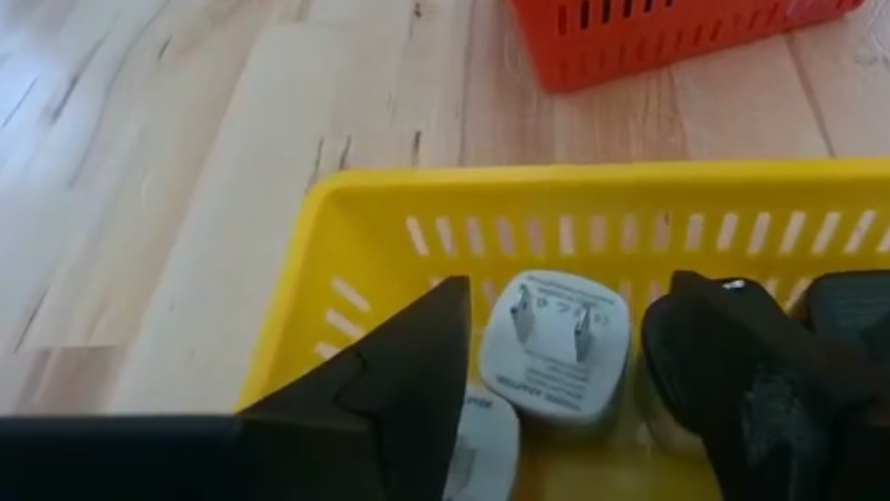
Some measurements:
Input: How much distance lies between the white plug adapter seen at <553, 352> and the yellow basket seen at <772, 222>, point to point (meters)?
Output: That's roughly 0.053 meters.
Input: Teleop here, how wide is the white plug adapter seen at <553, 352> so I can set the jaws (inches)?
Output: Somewhere near 1.1 inches.
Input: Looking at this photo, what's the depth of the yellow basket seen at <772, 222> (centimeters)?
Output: I'd say 11.6 centimeters.
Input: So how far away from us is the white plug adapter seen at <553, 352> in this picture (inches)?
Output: The white plug adapter seen at <553, 352> sits about 4.4 inches away.
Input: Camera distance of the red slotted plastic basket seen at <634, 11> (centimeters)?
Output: Approximately 17.4 centimeters.
